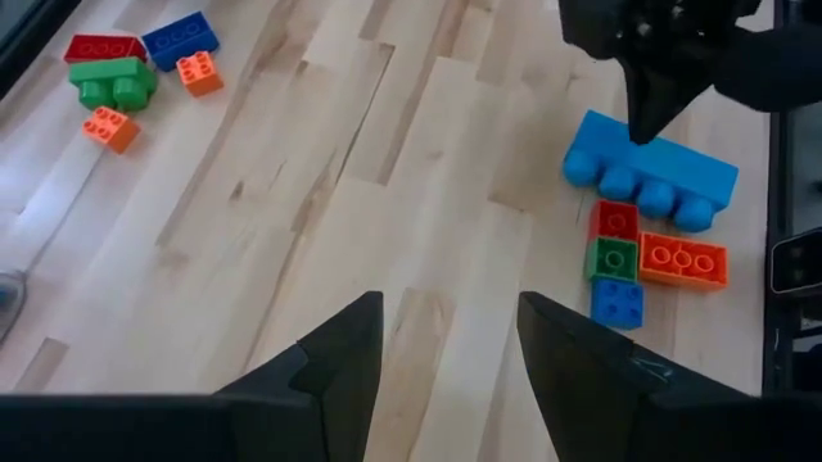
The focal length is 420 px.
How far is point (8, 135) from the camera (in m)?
0.399
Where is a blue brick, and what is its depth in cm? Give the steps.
Pixel: (186, 37)
Edges: (151, 55), (209, 28)
Span in the image = √((209 − 151)² + (55 − 28)²) = 64 px
Actual span ≈ 6.2 cm
Distance from the camera = focal length × actual span / span in the image = 420 × 6.2 / 64 = 40.7 cm
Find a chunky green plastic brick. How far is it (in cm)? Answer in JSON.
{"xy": [116, 82], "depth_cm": 38.4}
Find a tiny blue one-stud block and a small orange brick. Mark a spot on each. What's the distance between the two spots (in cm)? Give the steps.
Tiny blue one-stud block: pixel (618, 295), depth ≈ 30.8 cm
Small orange brick: pixel (201, 78), depth ≈ 39.4 cm
Difference across the image ≈ 40.6 cm
Depth difference = 39.4 − 30.8 = 8.6 cm
Straight-line distance = √(difference across the image² + depth difference²) = √(40.6² + 8.6²) = 41.5 cm
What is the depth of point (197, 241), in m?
0.356
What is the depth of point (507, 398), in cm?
30.5
